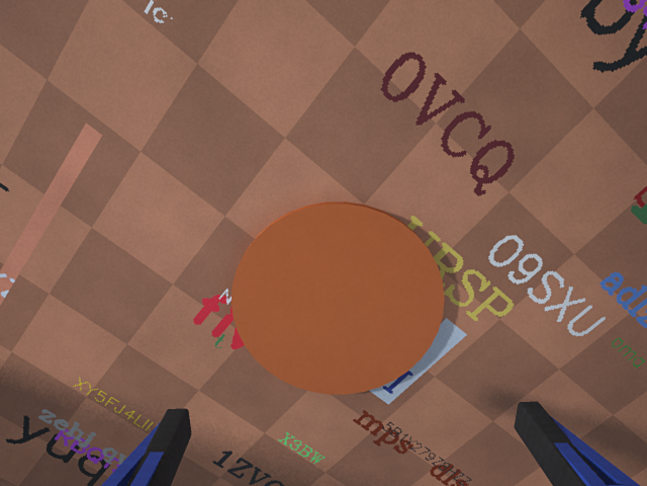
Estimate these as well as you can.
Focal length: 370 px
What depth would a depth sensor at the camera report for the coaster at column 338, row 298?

150 millimeters

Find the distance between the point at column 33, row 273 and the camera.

154 millimeters

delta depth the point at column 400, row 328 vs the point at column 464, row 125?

22 millimeters

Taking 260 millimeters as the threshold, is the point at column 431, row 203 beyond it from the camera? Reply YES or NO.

NO

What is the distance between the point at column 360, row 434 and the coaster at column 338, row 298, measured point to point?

76 millimeters

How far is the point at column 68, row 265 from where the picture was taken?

153 millimeters

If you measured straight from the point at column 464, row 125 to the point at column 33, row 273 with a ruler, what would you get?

182 millimeters

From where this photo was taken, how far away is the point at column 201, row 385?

170 millimeters

